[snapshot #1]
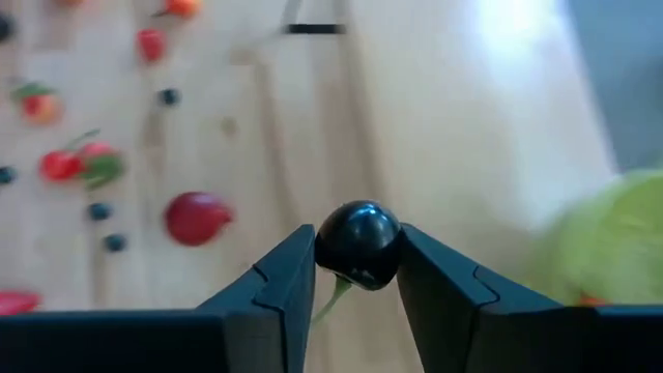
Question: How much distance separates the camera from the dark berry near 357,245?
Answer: ~3.6 inches

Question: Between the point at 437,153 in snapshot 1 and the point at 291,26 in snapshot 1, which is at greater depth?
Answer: The point at 291,26 in snapshot 1

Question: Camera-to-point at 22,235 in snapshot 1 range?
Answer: ~10.7 inches

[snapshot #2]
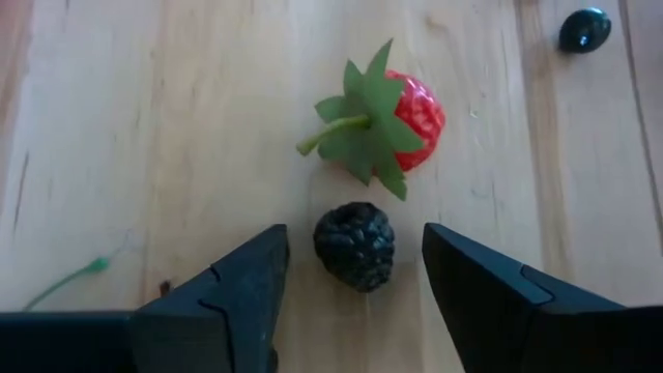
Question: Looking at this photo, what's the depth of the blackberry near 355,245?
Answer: ~3.8 inches

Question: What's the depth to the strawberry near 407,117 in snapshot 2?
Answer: ~3.5 inches

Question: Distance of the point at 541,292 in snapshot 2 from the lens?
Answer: ~2.6 inches

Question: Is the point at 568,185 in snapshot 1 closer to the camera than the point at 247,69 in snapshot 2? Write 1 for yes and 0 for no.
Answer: 0

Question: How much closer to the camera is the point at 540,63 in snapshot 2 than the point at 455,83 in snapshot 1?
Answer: 4.3 inches

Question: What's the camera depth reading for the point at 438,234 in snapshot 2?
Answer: ~3.9 inches

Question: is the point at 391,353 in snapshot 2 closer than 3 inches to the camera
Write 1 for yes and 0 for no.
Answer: 0

